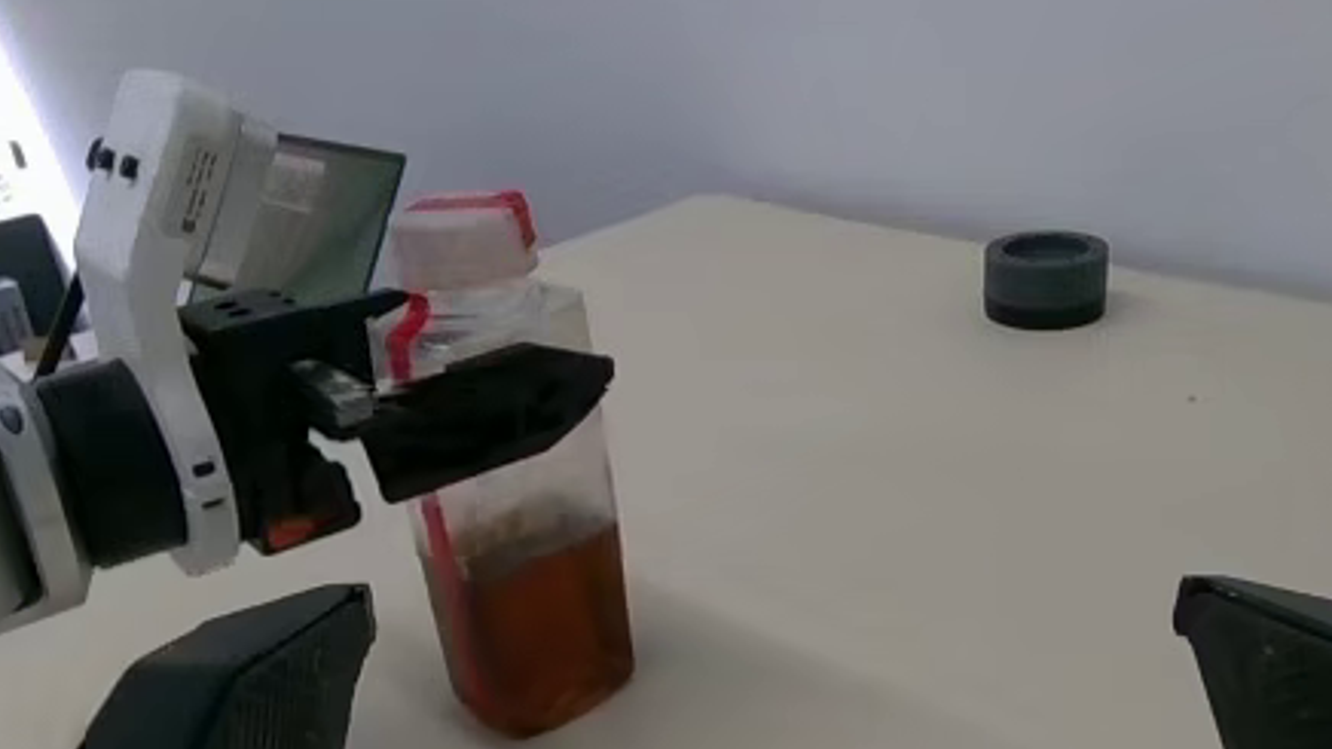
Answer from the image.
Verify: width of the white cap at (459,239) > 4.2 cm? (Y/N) N
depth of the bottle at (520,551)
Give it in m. 0.342 m
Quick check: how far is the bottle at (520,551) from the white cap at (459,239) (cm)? 9.0 cm
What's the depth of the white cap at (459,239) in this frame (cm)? 30.1 cm
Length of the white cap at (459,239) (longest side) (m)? 0.035 m
